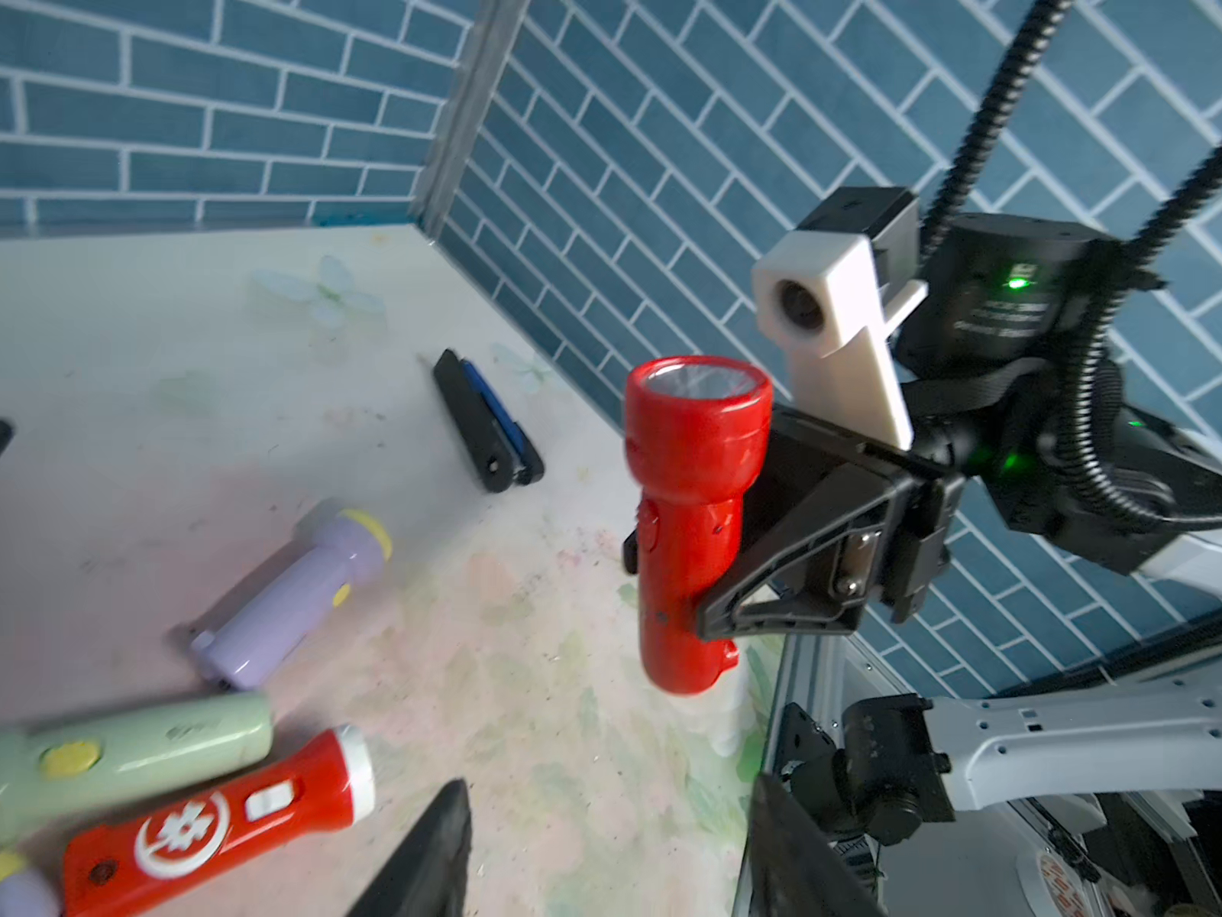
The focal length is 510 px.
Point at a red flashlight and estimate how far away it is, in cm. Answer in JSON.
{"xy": [699, 403], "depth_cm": 14.8}
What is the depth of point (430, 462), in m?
0.465
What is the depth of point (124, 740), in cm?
22.9
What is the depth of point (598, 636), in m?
0.465
